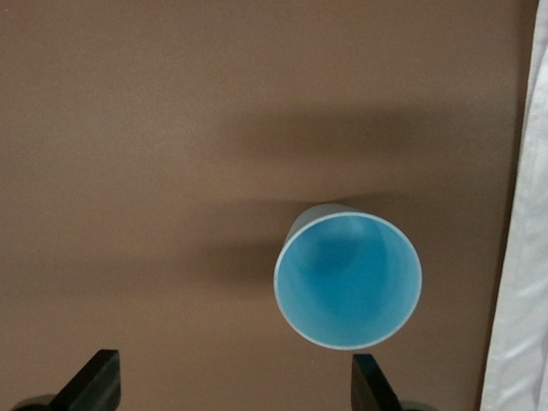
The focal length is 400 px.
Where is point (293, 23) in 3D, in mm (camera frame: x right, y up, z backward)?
(12, 118, -262)

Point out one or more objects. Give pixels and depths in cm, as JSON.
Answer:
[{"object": "cup", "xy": [347, 278], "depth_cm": 27.9}]

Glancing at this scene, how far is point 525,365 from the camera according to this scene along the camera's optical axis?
0.30m

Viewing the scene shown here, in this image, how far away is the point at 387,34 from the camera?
26.3 cm

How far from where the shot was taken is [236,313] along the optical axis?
29.5 cm

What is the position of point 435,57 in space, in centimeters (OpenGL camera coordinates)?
(10.6, 9.7, -26.6)

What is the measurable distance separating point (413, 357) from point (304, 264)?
0.11 m

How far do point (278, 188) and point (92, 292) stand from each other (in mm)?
161

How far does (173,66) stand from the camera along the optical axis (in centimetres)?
26.5

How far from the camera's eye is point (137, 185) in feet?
0.91

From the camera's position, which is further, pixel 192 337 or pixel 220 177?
pixel 192 337

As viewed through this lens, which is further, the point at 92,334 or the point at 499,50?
the point at 92,334

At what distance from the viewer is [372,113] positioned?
10.69 inches

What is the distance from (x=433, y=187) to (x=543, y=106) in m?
0.09

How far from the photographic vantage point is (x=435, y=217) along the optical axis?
0.28m

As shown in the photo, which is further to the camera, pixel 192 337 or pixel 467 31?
pixel 192 337

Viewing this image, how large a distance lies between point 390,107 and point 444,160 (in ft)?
0.17

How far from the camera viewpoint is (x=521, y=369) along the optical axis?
11.85 inches
